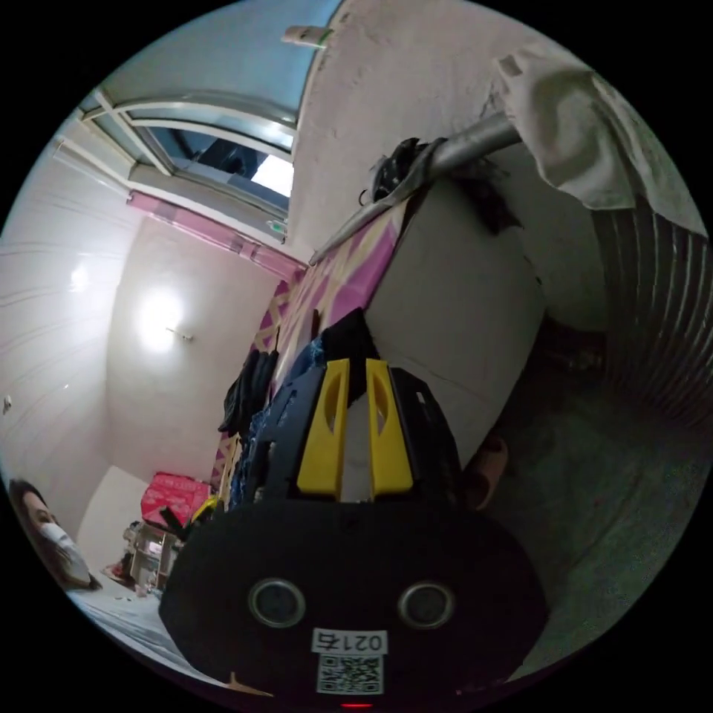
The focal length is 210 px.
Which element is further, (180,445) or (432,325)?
(180,445)

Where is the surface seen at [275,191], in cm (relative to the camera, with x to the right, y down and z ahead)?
(-64.4, -132.7, 124.7)

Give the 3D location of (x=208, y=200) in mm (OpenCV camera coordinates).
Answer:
(-1199, -1283, 1120)

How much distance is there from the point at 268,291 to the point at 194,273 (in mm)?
905

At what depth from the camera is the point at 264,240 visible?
5.213 feet

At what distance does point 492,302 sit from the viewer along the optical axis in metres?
0.365

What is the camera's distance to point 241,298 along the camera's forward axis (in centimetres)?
202.6

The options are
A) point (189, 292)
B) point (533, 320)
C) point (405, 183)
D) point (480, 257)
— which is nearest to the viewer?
point (405, 183)

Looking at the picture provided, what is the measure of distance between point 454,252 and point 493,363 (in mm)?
265

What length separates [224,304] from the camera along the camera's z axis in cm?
198.0

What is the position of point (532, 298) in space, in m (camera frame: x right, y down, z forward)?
(0.446, -0.163, 0.416)

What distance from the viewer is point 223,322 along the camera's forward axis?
2.025 m

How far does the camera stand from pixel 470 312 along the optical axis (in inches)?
13.79

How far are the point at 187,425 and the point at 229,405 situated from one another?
2121 millimetres

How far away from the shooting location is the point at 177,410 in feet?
6.688

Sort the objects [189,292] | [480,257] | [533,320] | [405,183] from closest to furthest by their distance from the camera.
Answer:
[405,183], [480,257], [533,320], [189,292]

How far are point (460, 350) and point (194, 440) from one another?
125.16 inches

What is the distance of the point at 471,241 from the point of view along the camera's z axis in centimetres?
30.4

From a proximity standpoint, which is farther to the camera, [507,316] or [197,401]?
[197,401]

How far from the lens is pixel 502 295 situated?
37.0 cm

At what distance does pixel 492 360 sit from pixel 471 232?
0.890 feet

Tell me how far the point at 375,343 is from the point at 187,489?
3577mm

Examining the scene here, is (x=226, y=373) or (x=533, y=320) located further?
(x=226, y=373)
